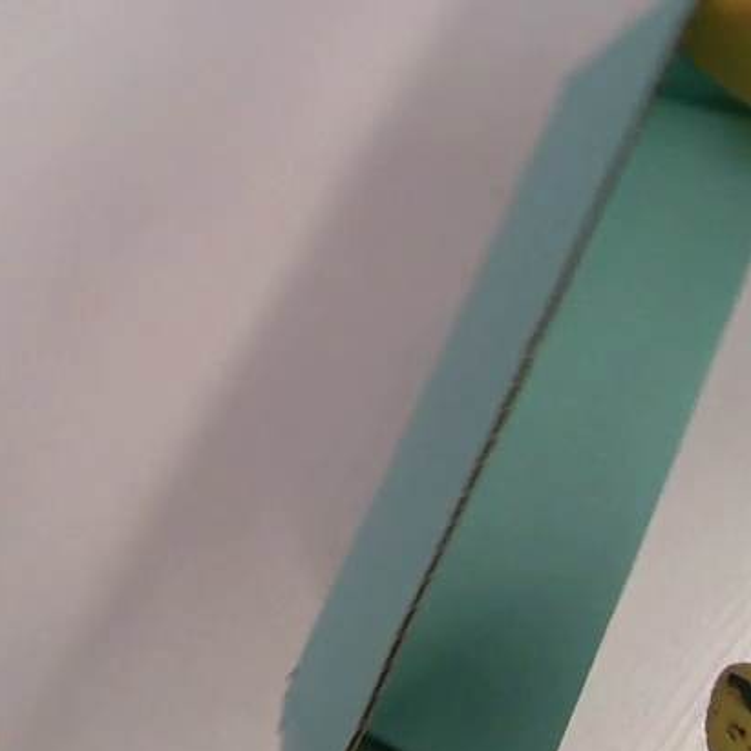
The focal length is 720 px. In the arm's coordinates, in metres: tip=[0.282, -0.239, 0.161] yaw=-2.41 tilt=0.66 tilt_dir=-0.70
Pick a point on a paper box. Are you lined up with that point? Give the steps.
Paper box: pixel (545, 459)
Where the gripper would land if it went straight down: (380, 663)
Offset right in the picture ≈ 0.035 m
Offset up in the picture ≈ 0.041 m
Picture right, in the arm's axes = (cos(yaw), sin(yaw)) = (cos(-2.41), sin(-2.41)) = (-0.744, -0.668)
Picture up, in the arm's axes = (-sin(yaw), cos(yaw)) = (0.668, -0.744)
Move = offset right · picture right + offset up · picture up = 0.035 · (-0.744, -0.668) + 0.041 · (0.668, -0.744) = (0.001, -0.054) m
New position = tip + move = (0.282, -0.239) + (0.001, -0.054) = (0.283, -0.293) m
Length of the move = √(0.001² + (-0.054)²) = 0.054 m
Lined up (within 0.02 m)? 0.054 ≥ 0.02, so no
